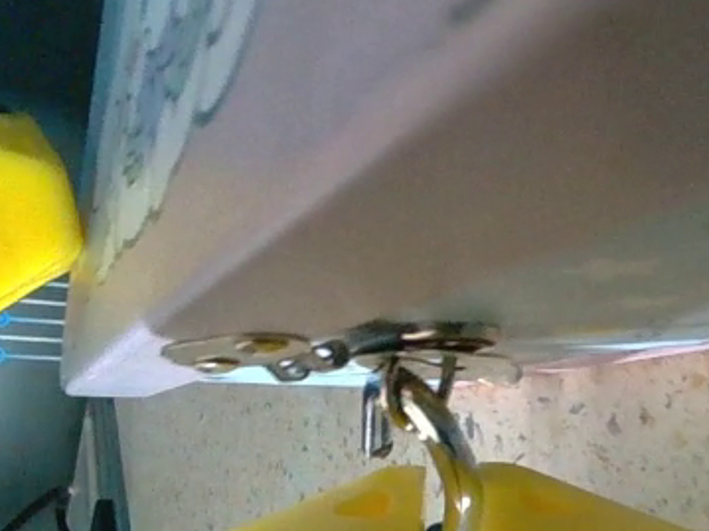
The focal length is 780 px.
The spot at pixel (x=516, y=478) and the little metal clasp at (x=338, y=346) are 2.6 cm apart.
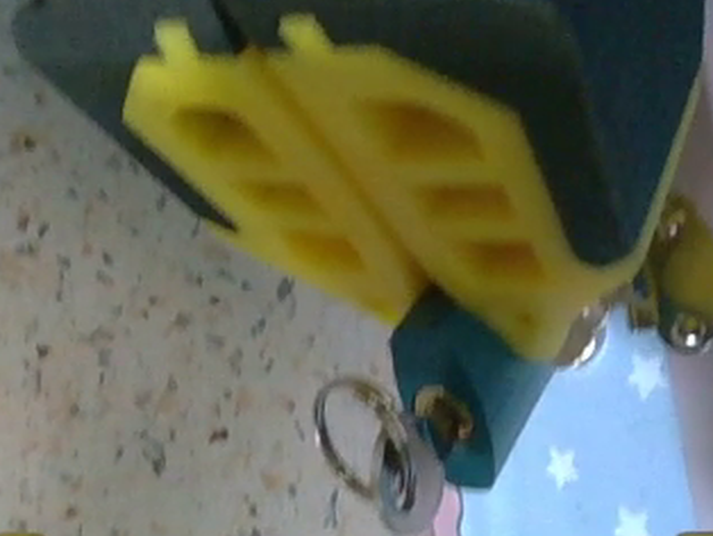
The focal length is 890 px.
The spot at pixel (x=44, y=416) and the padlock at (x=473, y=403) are 6.8 cm apart.
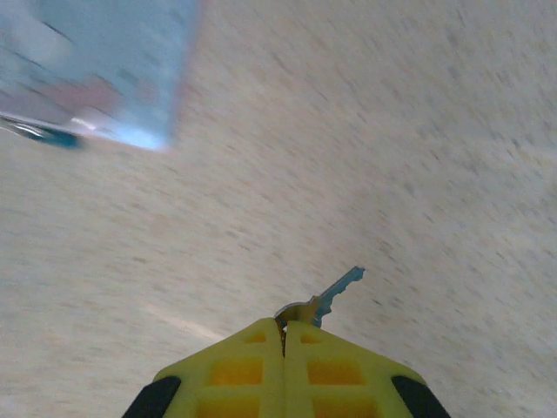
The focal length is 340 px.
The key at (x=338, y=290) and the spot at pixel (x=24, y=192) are 24.7 cm apart.
